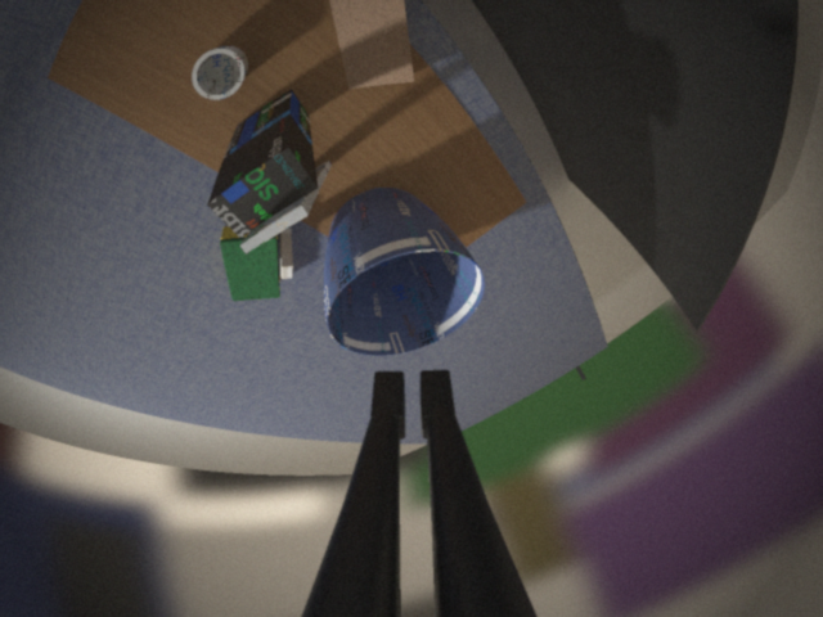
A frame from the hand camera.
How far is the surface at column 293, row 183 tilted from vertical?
Approx. 90°

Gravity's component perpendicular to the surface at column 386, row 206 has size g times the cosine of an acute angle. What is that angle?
Approx. 80°

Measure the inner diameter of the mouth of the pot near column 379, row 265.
Approx. 6 inches

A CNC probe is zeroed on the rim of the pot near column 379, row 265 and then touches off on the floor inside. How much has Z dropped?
Approx. 5 inches

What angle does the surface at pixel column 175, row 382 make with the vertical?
Approx. 90°

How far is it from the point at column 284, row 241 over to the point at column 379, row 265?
Approx. 5 inches

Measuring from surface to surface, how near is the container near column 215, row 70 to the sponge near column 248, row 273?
Approx. 6 inches

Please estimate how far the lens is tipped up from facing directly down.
Approx. 55°

